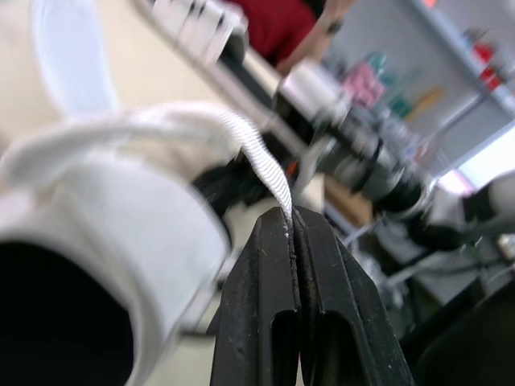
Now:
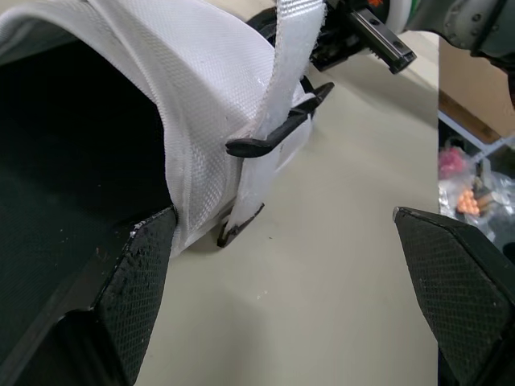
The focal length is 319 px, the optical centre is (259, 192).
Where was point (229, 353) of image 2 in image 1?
out of view
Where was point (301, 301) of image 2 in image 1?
out of view
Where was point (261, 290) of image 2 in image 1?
out of view
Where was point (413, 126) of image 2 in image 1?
hidden
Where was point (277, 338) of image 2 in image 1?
out of view
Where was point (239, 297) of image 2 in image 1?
out of view
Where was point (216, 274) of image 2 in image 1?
out of view
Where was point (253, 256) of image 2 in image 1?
out of view
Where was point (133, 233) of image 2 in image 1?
on the gripper
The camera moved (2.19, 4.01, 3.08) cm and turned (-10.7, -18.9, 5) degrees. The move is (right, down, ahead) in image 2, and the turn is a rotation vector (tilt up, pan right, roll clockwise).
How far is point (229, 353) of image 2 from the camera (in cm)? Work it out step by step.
Match in image 1: out of view, so can't triangulate
Estimated depth ≈ 11.7 cm
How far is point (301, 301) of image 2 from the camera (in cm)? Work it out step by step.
Match in image 1: out of view, so can't triangulate
Estimated depth ≈ 14.1 cm
